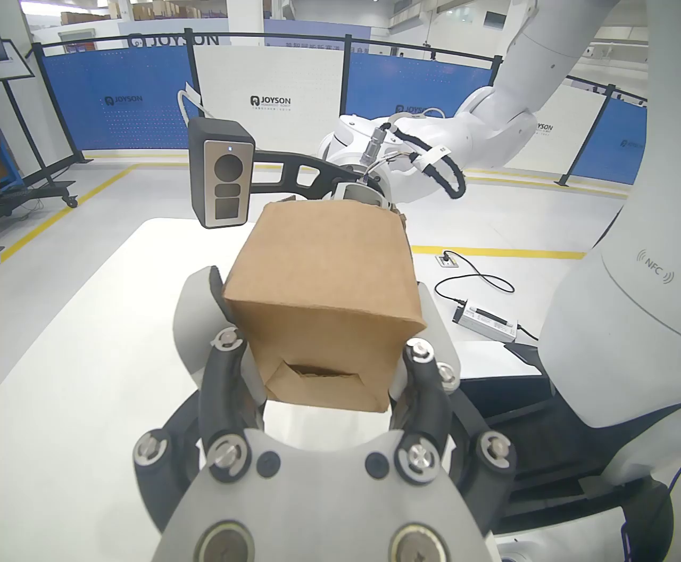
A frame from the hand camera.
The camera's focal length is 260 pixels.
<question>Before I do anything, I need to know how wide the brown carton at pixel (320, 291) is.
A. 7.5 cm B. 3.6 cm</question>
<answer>A. 7.5 cm</answer>
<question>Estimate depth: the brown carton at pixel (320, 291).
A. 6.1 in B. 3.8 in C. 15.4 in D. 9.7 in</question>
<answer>B. 3.8 in</answer>
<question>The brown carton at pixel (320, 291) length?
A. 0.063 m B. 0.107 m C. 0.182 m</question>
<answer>B. 0.107 m</answer>
